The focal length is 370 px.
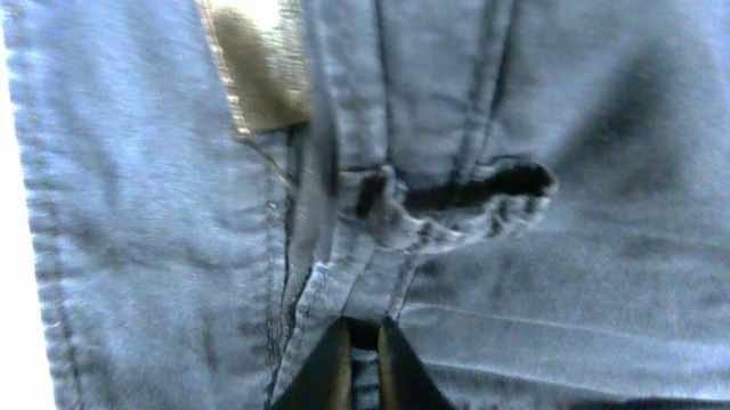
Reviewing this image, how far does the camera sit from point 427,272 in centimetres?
10.4

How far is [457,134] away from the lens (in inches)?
3.75

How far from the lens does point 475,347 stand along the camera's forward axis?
0.374 ft

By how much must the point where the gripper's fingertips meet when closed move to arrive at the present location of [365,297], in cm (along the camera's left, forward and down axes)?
(-0.1, 0.4, -0.9)

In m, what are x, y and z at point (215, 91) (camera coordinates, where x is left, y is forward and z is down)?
(0.035, 0.087, -0.027)

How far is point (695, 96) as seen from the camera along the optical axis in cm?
9.8

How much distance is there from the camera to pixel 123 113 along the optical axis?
85mm

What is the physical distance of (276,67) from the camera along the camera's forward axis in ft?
0.28

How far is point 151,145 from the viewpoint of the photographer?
8.7 centimetres

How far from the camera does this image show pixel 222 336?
97 millimetres

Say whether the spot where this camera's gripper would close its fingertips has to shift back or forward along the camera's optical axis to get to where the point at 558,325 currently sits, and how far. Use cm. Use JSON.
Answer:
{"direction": "forward", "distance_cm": 1.9}

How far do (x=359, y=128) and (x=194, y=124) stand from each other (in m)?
0.04

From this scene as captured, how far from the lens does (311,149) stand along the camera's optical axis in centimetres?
9.0

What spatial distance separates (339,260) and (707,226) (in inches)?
4.29

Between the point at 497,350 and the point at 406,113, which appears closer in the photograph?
the point at 406,113

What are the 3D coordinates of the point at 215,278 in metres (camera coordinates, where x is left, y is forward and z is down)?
(0.039, 0.095, 0.019)

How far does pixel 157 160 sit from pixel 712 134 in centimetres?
14.5

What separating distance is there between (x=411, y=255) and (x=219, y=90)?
0.06m

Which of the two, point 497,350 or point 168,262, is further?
point 497,350

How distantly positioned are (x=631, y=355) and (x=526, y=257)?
5.8 cm

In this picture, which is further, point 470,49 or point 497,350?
point 497,350

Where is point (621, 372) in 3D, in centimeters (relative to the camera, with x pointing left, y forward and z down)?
(-8.8, 12.6, 5.8)

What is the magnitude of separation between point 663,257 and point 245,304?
0.405ft

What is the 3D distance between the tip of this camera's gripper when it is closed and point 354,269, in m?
0.02

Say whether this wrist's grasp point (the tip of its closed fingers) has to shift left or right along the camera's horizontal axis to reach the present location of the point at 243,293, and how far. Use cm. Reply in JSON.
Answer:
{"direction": "left", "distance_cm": 3.1}
